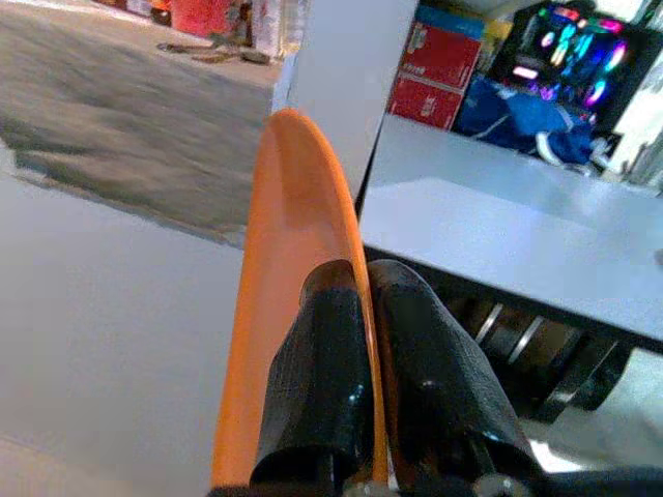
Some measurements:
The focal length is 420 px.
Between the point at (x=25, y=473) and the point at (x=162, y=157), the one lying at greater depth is the point at (x=25, y=473).
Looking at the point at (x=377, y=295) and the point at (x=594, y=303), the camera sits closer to the point at (x=377, y=295).
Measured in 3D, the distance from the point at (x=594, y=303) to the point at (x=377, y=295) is 38.3 centimetres.
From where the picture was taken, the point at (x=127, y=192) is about 51.2 centimetres away.
